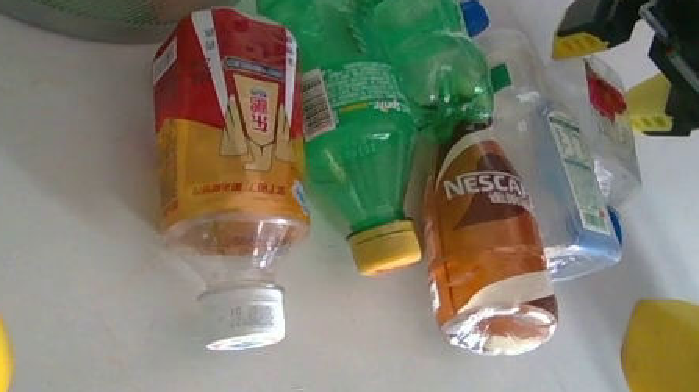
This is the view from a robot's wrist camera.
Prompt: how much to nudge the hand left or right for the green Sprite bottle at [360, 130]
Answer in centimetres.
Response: 2.2 cm to the right

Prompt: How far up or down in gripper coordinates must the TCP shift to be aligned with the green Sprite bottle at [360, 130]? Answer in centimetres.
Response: 5.8 cm down

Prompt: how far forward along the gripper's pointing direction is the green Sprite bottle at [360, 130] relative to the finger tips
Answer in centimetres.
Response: approx. 17.6 cm

